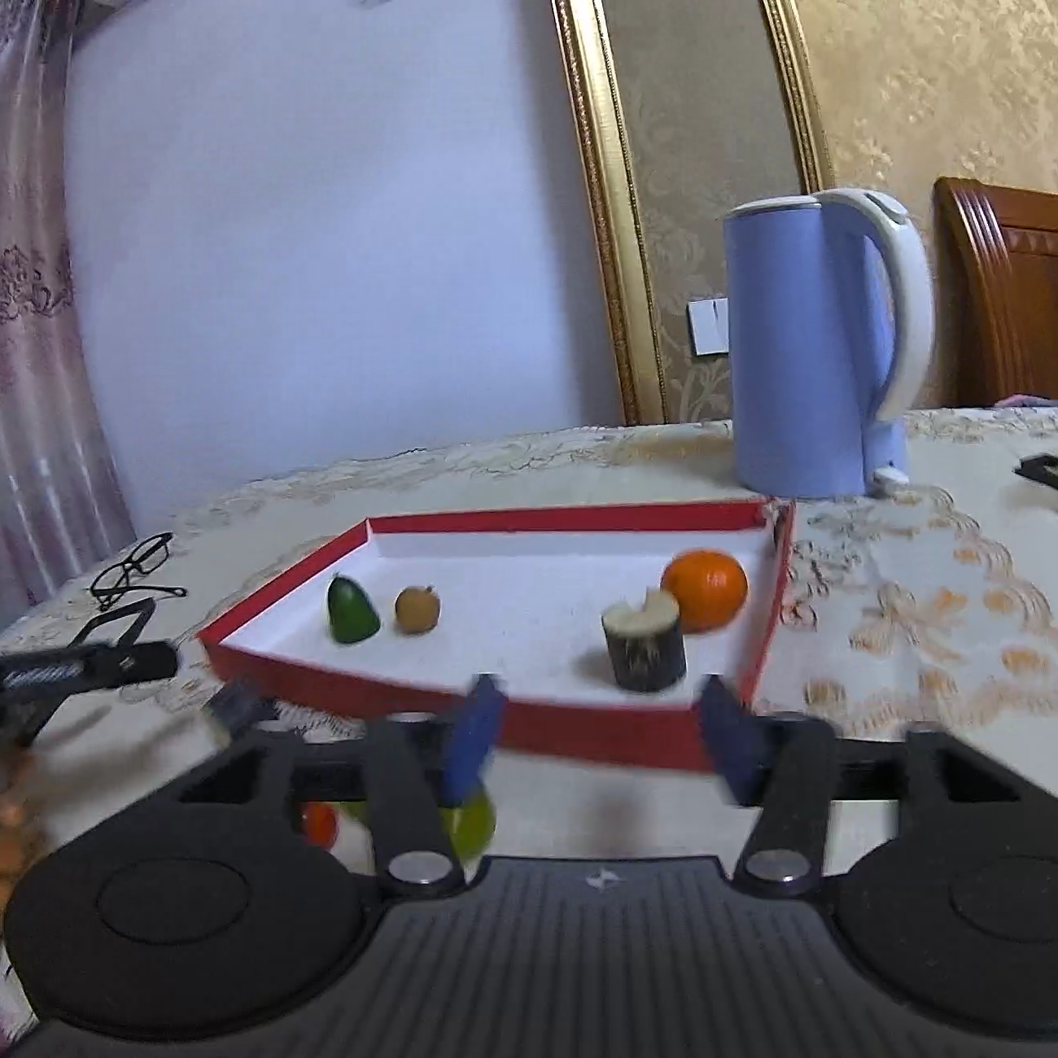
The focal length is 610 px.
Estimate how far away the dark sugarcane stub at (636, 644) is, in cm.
26.6
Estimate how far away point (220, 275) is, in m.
0.972
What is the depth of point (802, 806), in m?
0.068
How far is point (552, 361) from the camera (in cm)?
104.8
